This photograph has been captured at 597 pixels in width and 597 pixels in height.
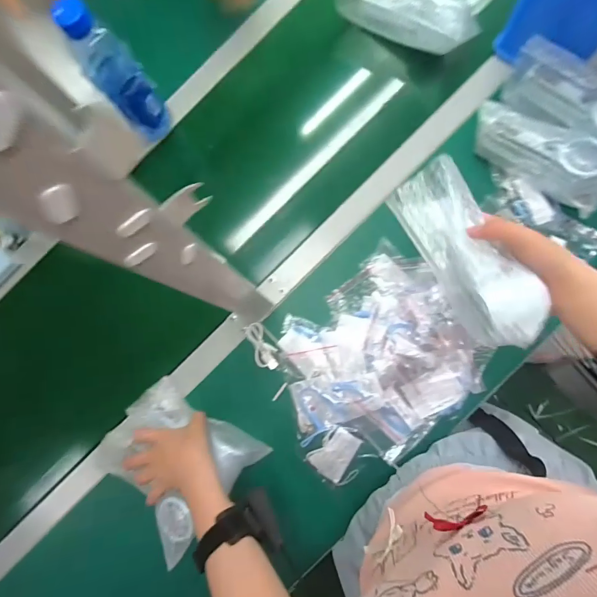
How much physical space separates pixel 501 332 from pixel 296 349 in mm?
277

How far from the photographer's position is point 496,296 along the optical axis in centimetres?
34.7

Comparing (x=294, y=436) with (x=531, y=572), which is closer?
(x=531, y=572)

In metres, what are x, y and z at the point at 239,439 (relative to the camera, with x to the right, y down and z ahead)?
(-0.084, 0.202, 0.513)

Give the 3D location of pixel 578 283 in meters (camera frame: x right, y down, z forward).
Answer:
(0.249, -0.012, 0.336)

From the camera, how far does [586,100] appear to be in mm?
496

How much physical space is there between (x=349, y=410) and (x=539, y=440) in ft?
0.733

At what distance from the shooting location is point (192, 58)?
63.4 centimetres

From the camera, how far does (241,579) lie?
1.082 ft

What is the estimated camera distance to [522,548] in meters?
0.185

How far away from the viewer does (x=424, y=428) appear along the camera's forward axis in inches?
19.69

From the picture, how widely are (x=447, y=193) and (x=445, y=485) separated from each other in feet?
0.931

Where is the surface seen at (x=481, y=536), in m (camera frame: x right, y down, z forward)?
(0.102, 0.133, 0.203)

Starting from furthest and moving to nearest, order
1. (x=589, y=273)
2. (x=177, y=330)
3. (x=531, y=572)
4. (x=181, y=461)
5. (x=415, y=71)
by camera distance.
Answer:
1. (x=177, y=330)
2. (x=415, y=71)
3. (x=181, y=461)
4. (x=589, y=273)
5. (x=531, y=572)

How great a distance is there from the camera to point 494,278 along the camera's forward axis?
0.346 metres

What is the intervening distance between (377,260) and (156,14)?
1.700 ft

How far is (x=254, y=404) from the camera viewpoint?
533 mm

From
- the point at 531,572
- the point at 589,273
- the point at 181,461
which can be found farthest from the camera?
the point at 181,461

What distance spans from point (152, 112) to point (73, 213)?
1.683 feet

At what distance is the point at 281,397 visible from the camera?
53.3 cm

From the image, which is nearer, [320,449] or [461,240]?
[461,240]

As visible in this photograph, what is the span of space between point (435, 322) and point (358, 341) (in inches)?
4.13

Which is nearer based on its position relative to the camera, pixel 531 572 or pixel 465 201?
pixel 531 572
